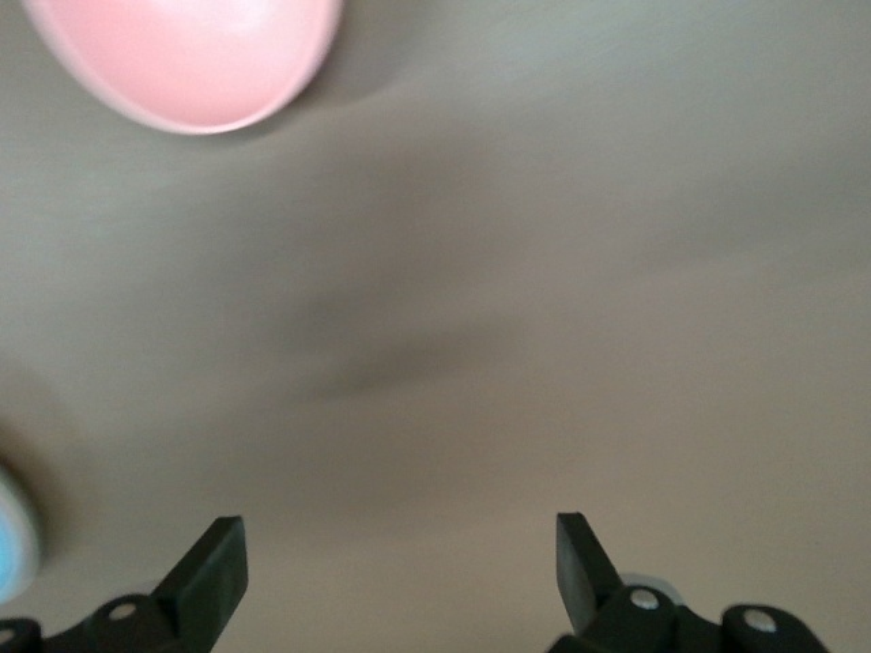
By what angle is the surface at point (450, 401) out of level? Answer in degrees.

0°

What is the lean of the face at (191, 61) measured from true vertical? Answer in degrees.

57°

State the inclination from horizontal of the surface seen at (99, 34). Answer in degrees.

52°

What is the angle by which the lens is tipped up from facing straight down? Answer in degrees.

25°

